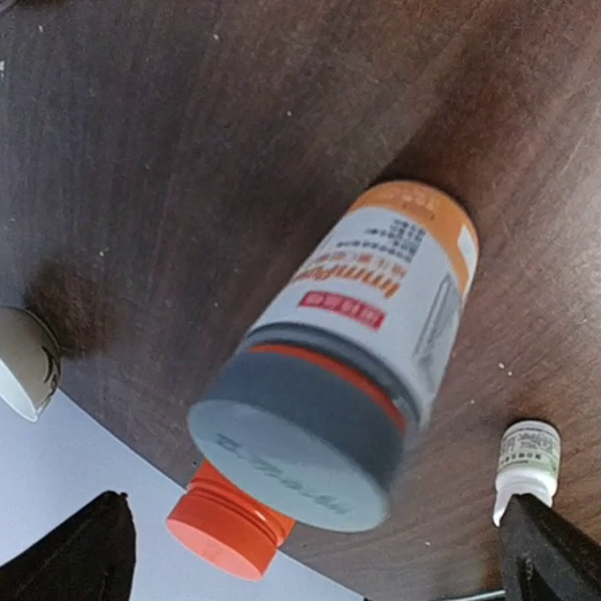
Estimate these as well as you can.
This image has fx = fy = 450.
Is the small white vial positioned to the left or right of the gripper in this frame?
right
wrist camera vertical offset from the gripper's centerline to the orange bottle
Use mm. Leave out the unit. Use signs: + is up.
-71
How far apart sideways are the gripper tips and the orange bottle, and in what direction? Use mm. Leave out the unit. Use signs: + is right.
-37
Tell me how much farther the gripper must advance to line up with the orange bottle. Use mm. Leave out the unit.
49
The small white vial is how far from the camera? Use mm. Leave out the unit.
179
